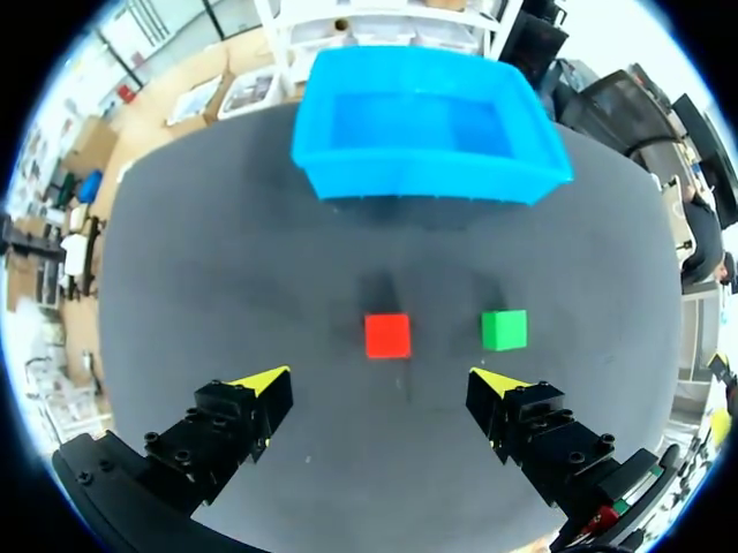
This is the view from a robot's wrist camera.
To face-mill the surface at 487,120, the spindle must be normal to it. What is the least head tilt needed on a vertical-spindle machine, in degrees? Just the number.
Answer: 3
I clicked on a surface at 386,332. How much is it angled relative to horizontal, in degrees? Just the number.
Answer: 1
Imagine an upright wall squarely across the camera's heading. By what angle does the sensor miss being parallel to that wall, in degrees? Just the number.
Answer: 81
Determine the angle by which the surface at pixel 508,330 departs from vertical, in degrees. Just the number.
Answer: 88
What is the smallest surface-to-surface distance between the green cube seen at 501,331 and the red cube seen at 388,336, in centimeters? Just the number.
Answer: 6.8
